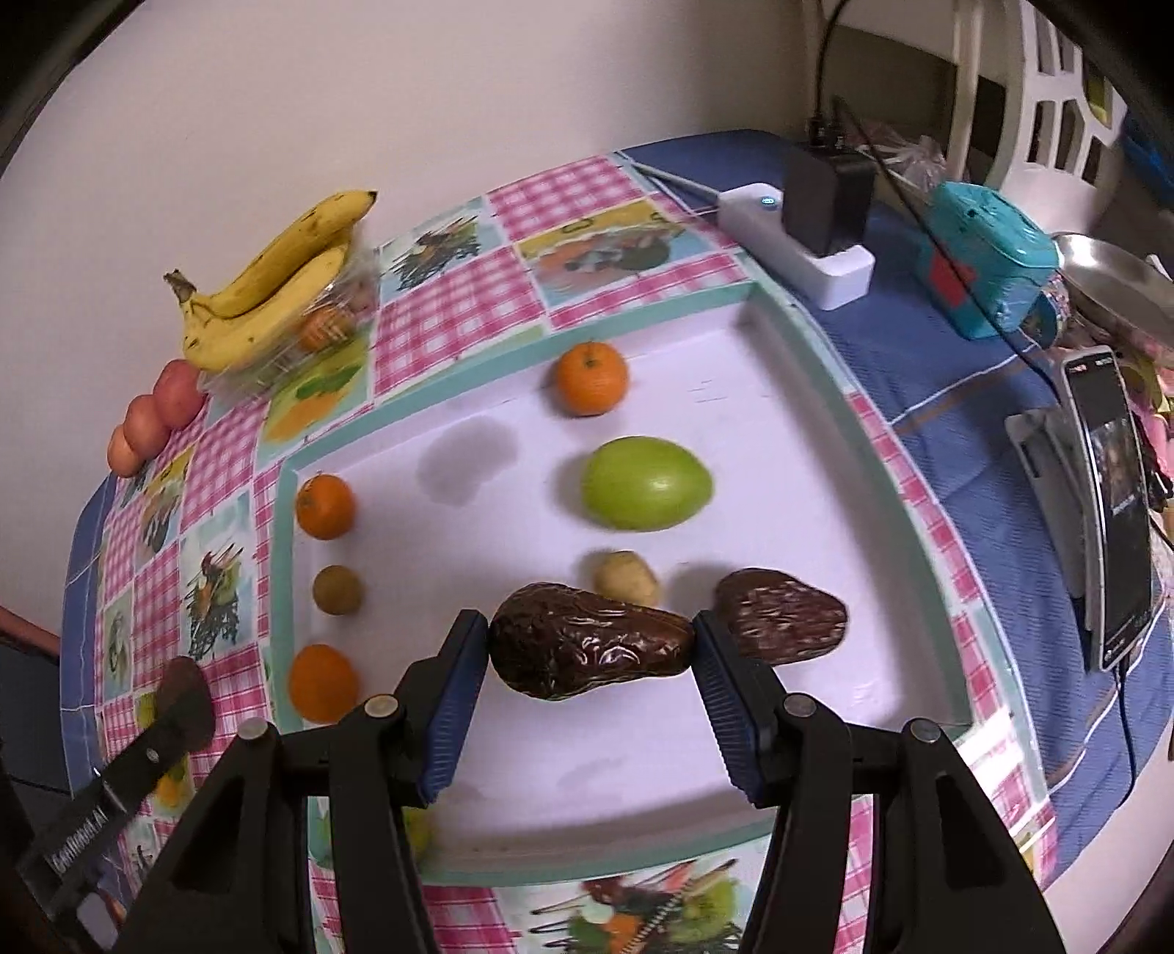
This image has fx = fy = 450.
**If a laser dot intended for the white power strip fell on the orange seen at (593,372), would the dot be off to the left or right of where it should be?**
left

**If the white power strip were nudged slightly to the right from the camera's view, would the white power strip and the green fruit seen at (637,481) end up closer together or further apart?**
further apart

**If a printer prints this photo starting from its top edge, which of the white power strip or the green fruit seen at (637,481) gets printed first?**
the white power strip

**Which side of the photo, bottom or top, should a crop start from so that the green fruit seen at (637,481) disappears before the white power strip?**
bottom

